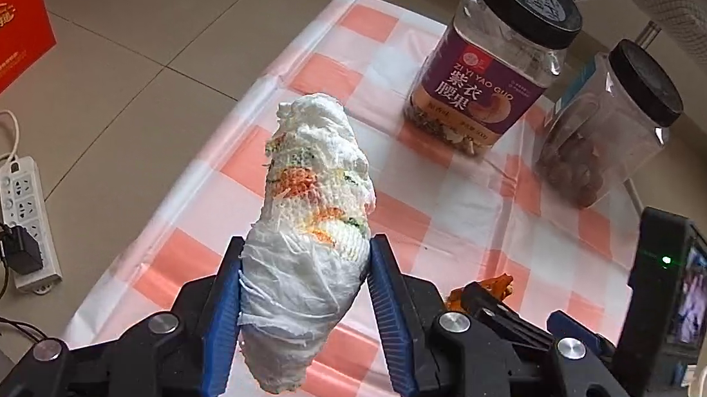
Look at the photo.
The power strip at x=24, y=215 stays put; if you carried the crumpled white tissue wad at x=317, y=176 there, would you move it right or left across the image?

Left

Based on the photo, is the crumpled white tissue wad at x=317, y=176 too wide to grip with fingers that open to 7.2cm? Write 1 for yes and 0 for no.

0

If the power strip at x=24, y=215 is the reference, is the crumpled white tissue wad at x=317, y=176 closer to the camera or farther away?

Closer

